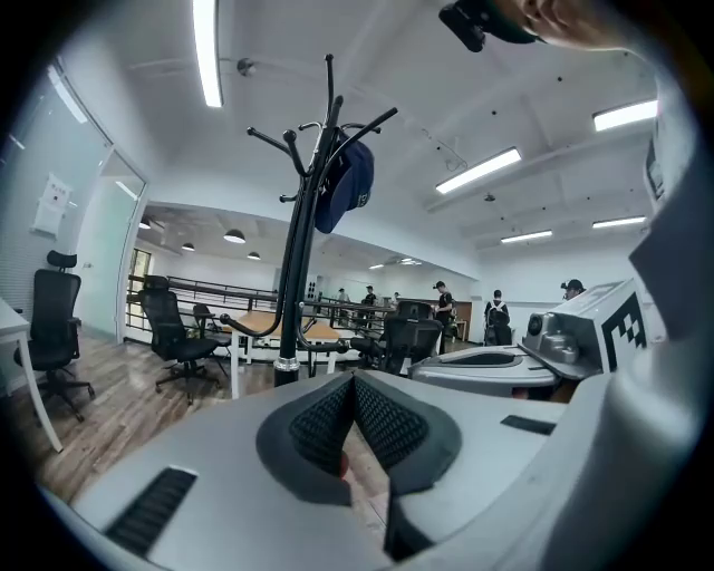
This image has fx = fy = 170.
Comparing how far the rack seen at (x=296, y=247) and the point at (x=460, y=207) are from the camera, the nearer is the rack seen at (x=296, y=247).
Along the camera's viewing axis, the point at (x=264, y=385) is 1.61 m out.
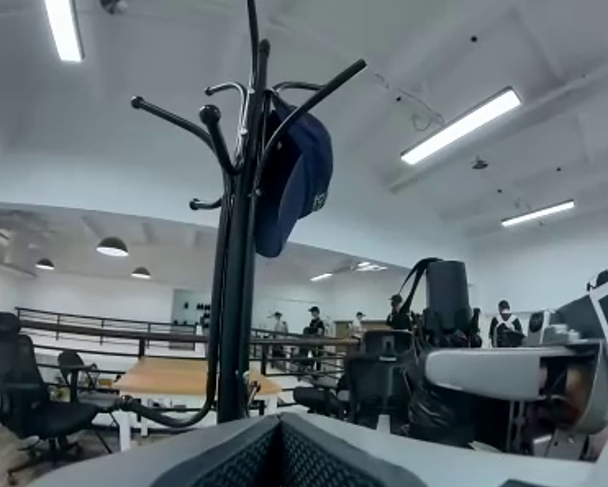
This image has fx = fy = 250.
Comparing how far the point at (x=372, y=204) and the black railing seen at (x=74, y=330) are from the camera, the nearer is the black railing seen at (x=74, y=330).
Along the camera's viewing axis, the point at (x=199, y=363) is 1.93 m out.
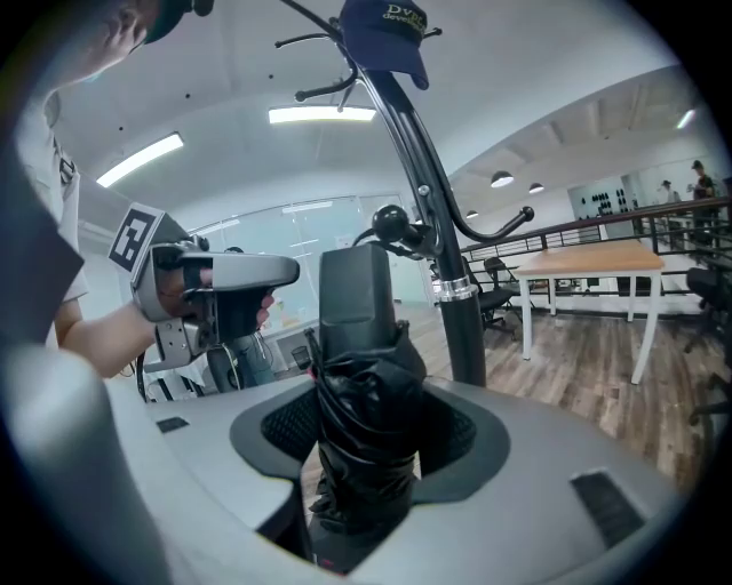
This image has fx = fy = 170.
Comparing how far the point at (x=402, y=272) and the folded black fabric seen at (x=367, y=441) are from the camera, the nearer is the folded black fabric seen at (x=367, y=441).
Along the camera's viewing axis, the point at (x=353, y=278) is 0.10 m out.
